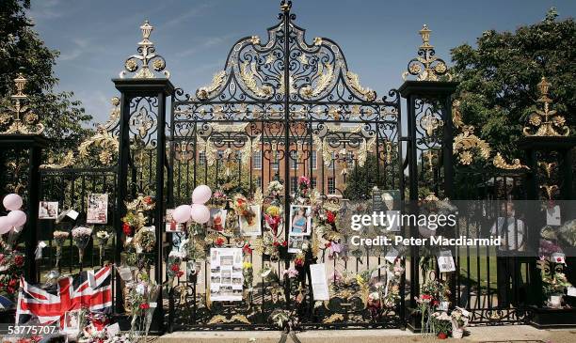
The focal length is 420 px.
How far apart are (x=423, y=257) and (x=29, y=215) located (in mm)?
5794

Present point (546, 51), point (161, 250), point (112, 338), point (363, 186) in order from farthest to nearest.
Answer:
point (546, 51) > point (363, 186) > point (161, 250) > point (112, 338)

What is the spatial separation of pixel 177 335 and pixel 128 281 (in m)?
1.01

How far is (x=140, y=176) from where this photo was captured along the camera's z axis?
6.45 meters

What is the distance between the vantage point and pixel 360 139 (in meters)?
6.55

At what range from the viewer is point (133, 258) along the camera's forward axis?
5.93 metres

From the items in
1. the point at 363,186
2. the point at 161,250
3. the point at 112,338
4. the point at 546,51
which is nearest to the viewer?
the point at 112,338

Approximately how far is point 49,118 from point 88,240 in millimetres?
7237

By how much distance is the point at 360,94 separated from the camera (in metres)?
6.49

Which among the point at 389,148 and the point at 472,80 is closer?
the point at 389,148

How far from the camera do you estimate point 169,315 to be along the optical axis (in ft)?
19.8

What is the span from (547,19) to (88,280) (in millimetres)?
16588

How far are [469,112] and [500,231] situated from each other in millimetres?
8328

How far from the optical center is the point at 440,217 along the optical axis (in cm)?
623

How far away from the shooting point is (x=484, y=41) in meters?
15.5

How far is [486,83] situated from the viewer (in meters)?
14.5

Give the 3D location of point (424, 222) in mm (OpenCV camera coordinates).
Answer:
(2007, 745, 6211)

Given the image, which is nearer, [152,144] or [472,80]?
[152,144]

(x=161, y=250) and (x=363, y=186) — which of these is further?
(x=363, y=186)

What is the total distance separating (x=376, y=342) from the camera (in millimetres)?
5625

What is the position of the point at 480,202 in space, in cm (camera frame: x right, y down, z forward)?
(307, 50, 677)

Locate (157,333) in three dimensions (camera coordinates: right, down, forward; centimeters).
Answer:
(-179, 223, 584)

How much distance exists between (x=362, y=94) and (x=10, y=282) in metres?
5.95
